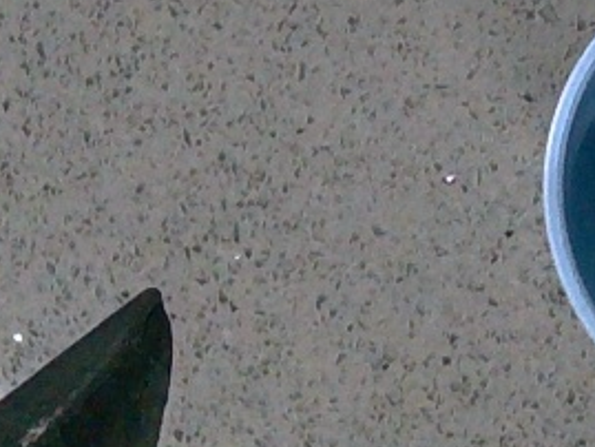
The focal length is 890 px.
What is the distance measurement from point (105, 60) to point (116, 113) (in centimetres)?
1.6

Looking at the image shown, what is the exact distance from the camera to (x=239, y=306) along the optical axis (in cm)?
25.3

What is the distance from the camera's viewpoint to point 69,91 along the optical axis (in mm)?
268

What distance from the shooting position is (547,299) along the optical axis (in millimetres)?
229

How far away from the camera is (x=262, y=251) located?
0.825 ft

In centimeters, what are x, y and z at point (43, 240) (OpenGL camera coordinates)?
(-7.2, -0.4, -27.0)

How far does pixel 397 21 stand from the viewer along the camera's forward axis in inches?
9.48

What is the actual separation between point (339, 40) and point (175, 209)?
0.217 feet

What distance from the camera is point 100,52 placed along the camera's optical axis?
26.6 centimetres

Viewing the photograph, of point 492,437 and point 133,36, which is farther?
point 133,36

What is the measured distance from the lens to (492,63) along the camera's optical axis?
0.233m

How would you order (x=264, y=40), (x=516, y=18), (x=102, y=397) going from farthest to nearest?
(x=264, y=40)
(x=516, y=18)
(x=102, y=397)

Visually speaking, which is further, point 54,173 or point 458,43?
point 54,173

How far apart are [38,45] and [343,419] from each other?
0.140 m

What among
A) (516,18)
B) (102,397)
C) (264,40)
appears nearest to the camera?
(102,397)

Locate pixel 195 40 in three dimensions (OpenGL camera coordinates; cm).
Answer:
(-2.9, 5.3, -25.8)

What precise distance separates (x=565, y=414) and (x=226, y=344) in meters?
0.094

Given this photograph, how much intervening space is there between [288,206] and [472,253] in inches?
2.07

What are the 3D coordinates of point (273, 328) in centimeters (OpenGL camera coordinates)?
(-0.6, -2.8, -25.0)

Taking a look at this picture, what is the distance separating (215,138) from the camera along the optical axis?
0.838ft

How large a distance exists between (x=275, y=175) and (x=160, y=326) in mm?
150

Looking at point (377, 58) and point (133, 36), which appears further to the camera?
point (133, 36)

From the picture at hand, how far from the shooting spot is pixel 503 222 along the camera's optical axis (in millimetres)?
232
